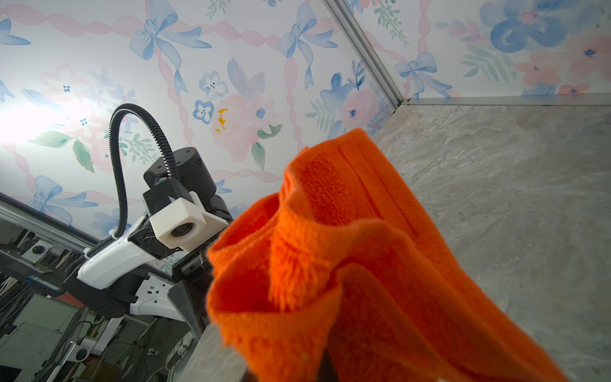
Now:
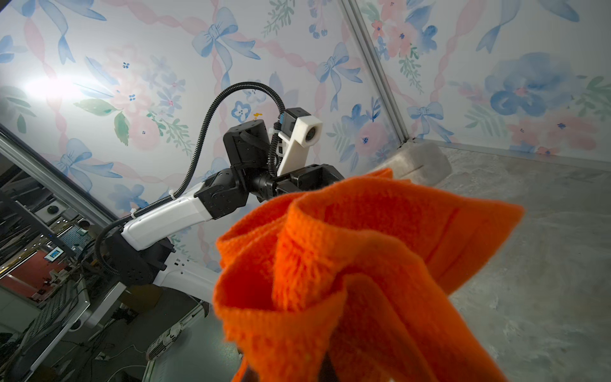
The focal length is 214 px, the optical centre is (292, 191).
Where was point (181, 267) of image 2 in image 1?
[155, 295]
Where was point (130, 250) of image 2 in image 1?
[93, 290]
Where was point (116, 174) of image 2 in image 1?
[92, 202]
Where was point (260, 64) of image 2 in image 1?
[213, 53]
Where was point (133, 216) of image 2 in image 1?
[87, 257]
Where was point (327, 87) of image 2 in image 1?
[297, 61]
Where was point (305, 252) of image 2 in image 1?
moved
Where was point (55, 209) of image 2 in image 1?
[41, 249]
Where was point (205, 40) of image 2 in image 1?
[144, 40]
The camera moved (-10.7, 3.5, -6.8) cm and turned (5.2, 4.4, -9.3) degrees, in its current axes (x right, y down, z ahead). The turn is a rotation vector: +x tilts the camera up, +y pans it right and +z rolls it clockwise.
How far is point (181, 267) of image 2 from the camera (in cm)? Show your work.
In image 1: (155, 295)
Lens distortion: small, but non-square pixels can throw off triangulation
Estimated depth ≈ 47.7 cm
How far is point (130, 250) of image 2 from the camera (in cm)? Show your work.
In image 1: (93, 290)
Lens distortion: small, but non-square pixels can throw off triangulation
Estimated depth ≈ 41.2 cm
